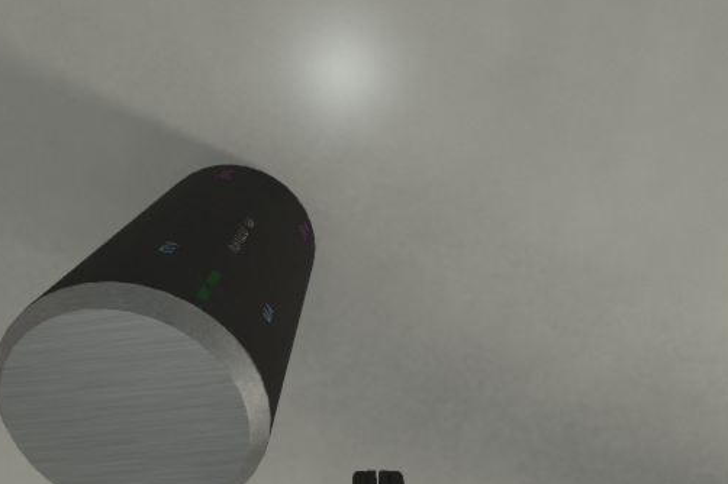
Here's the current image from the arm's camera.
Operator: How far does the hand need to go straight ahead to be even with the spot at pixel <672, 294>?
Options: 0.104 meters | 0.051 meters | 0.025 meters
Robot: 0.104 meters
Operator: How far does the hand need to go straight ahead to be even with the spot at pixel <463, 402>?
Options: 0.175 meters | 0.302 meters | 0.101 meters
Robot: 0.101 meters
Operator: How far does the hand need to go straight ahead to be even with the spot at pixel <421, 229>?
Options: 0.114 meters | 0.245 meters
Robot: 0.114 meters
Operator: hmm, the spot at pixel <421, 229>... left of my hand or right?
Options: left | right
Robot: right
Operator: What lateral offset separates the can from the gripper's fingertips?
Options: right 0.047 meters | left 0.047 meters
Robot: left 0.047 meters
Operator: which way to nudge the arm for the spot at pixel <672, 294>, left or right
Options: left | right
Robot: right
